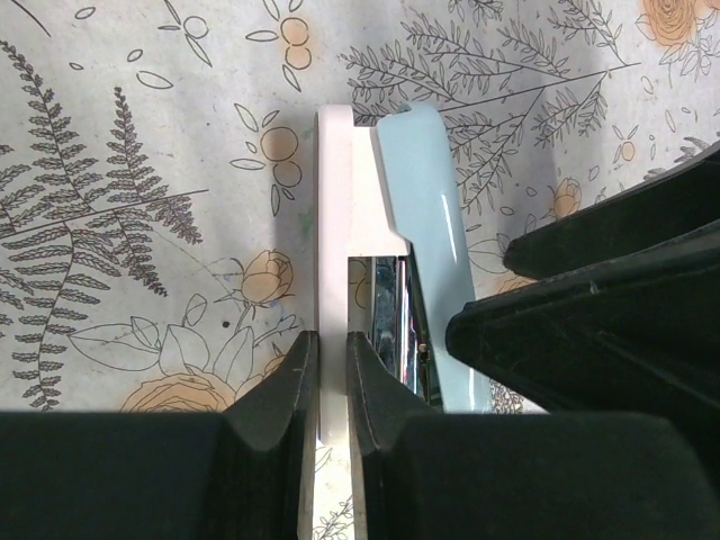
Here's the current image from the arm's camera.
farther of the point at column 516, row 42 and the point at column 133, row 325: point at column 516, row 42
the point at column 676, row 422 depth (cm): 11.0
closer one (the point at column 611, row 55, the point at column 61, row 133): point at column 61, row 133
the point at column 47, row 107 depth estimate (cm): 12.8
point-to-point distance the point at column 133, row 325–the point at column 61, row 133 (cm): 5.8
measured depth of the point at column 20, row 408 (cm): 13.5
